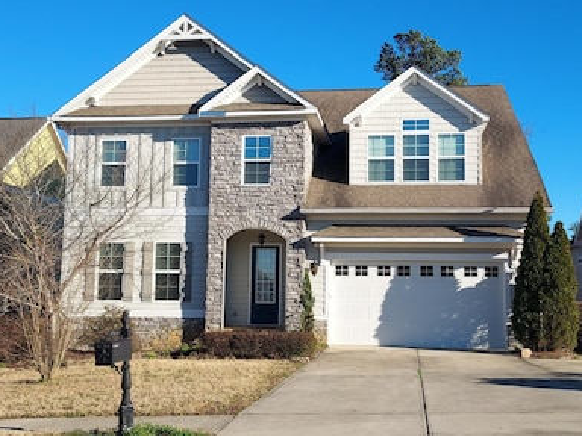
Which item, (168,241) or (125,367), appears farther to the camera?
(168,241)

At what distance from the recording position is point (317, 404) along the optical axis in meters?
9.48

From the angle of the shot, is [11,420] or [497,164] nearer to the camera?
[11,420]

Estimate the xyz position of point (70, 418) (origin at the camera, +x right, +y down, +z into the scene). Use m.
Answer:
(-2.76, 2.52, 9.13)

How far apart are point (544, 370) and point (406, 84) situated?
878 cm

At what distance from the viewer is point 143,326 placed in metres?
18.2

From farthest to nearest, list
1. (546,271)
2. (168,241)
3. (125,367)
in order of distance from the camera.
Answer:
(168,241) → (546,271) → (125,367)

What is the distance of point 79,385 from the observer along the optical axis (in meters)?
12.0

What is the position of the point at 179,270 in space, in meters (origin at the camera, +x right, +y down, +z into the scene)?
(-2.82, 1.32, 18.37)

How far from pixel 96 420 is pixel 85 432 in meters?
1.00

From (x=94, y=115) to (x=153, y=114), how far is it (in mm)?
1536

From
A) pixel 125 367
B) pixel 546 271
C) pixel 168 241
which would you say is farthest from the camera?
pixel 168 241

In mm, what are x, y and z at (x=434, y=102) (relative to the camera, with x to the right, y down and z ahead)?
(3717, -3008, 18669)

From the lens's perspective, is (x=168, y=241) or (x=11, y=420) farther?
(x=168, y=241)

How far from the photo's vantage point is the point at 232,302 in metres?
18.5

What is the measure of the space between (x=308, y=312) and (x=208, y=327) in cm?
250

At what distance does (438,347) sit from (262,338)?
4425mm

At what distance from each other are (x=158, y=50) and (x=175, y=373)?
31.7 ft

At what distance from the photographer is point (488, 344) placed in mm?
17207

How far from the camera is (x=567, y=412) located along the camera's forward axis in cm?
836

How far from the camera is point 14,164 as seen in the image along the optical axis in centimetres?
1846

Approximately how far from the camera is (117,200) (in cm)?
1856

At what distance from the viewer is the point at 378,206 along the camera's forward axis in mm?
17658
